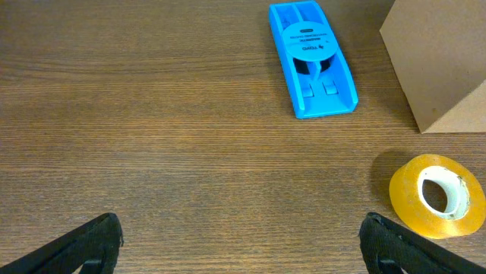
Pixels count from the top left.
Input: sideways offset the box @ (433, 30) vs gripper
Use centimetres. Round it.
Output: right: 15
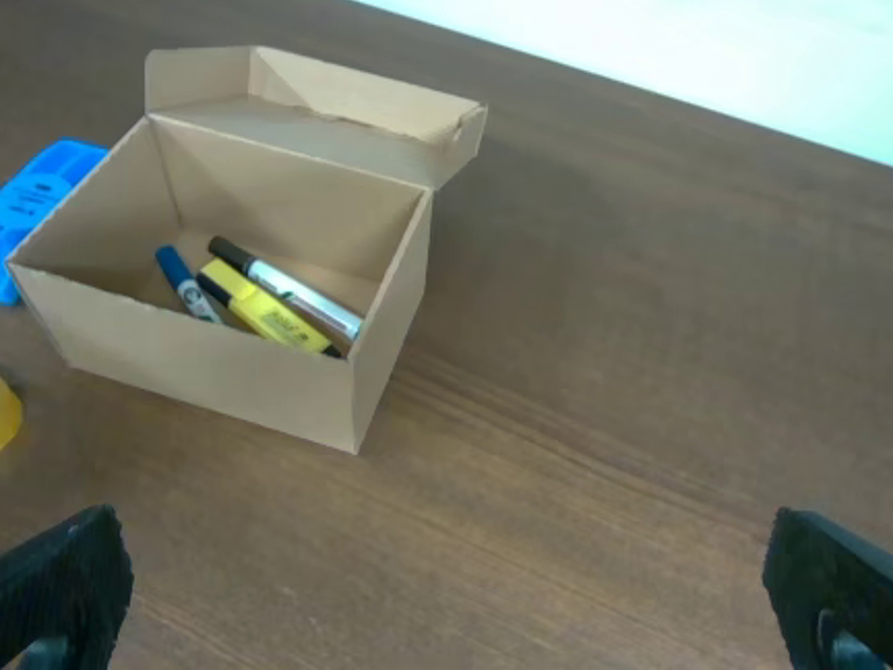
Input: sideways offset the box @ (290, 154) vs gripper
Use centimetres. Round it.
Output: left: 10
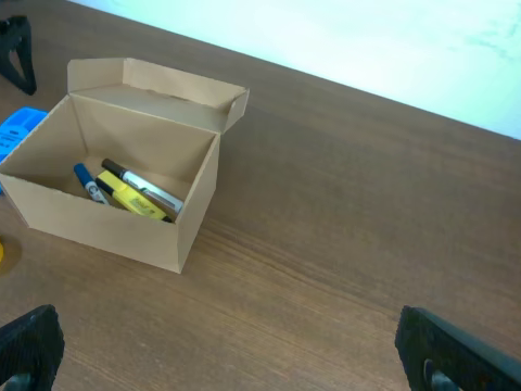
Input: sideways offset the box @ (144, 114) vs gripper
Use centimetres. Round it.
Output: left: 10
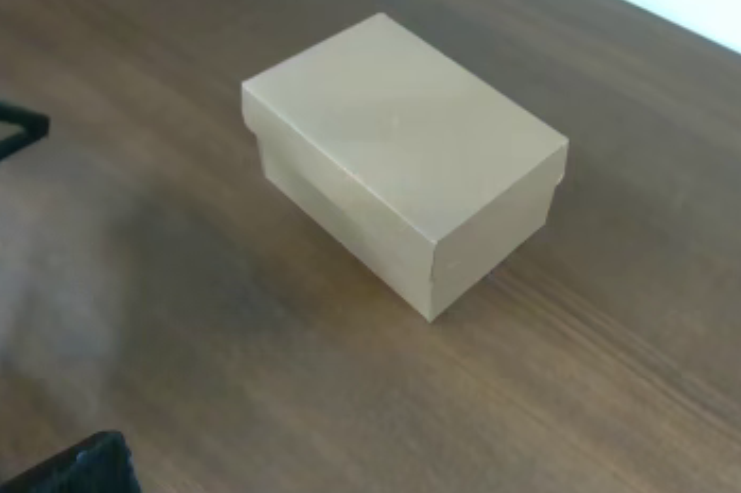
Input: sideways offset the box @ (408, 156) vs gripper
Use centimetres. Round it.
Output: left: 4
